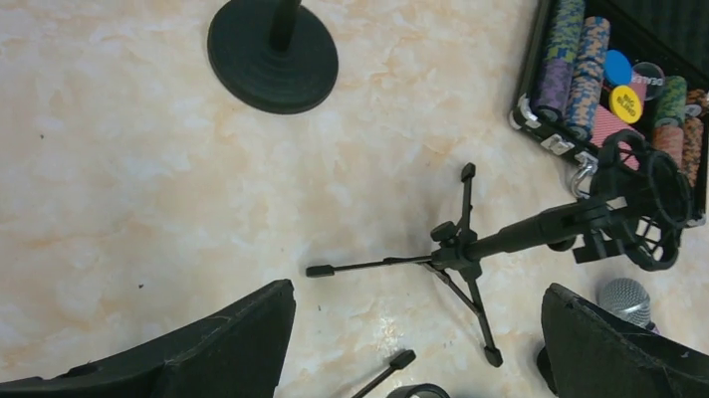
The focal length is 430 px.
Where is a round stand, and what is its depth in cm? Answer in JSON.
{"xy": [270, 40], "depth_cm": 35.4}
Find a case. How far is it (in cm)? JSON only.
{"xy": [703, 37], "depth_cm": 56.7}
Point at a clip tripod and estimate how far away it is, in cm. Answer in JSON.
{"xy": [650, 188], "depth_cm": 26.6}
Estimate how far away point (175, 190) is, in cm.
32.5
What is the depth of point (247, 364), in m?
0.111
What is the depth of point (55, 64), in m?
0.309
